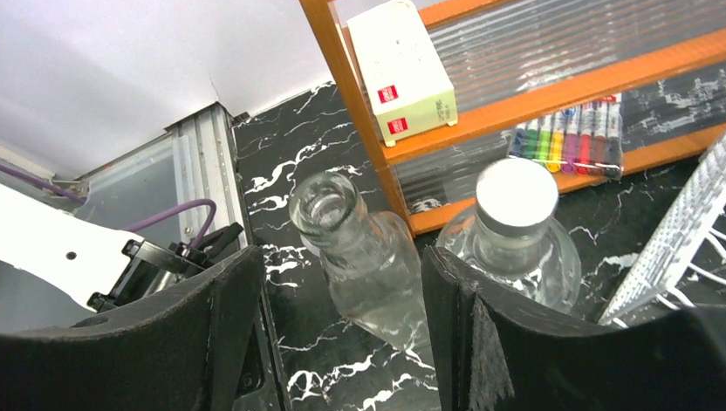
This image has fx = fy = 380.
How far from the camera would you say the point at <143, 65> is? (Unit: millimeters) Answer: 492 mm from the camera.
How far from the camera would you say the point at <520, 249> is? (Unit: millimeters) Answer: 174 mm from the camera.
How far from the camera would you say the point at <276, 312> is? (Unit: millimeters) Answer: 414 mm from the camera.
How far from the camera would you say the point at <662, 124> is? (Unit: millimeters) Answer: 388 mm from the camera.
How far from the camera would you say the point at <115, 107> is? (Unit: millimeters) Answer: 528 mm from the camera.
